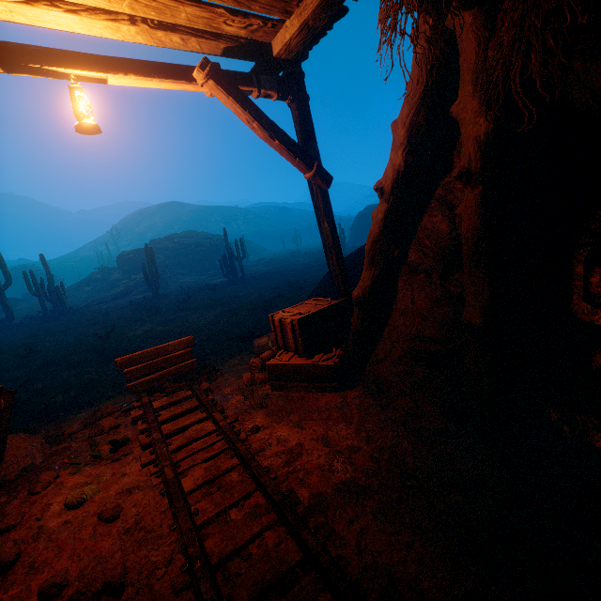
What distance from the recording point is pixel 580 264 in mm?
2498

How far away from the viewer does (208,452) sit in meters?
3.41

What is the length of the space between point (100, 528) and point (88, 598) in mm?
746

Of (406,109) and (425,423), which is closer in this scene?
(406,109)

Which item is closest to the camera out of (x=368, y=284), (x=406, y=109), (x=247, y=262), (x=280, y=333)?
(x=406, y=109)

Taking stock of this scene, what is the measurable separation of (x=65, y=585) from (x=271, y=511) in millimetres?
1525

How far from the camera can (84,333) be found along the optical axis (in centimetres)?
1248

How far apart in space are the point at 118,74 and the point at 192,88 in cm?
79

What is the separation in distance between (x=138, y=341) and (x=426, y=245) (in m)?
9.71

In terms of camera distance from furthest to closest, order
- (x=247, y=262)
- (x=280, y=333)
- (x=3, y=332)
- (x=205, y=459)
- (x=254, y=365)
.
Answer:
1. (x=247, y=262)
2. (x=3, y=332)
3. (x=254, y=365)
4. (x=280, y=333)
5. (x=205, y=459)

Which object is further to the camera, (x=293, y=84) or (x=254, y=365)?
(x=254, y=365)

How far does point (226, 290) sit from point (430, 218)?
54.1 feet

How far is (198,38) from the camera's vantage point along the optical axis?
328 centimetres

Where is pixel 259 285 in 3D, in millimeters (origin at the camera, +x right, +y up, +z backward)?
(-2498, 890, -18375)

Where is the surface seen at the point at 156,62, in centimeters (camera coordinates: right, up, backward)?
(-160, 265, -334)

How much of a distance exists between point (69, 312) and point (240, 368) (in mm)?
18530

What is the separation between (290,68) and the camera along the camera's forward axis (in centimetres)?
414

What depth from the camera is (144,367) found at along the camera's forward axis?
4.81 m

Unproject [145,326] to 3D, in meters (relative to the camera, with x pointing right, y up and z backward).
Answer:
(-6.47, -1.08, -12.52)

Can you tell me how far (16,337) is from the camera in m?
14.1

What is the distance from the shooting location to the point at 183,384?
516 cm

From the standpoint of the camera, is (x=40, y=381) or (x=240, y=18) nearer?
(x=240, y=18)

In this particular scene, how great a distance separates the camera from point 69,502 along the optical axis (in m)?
2.86
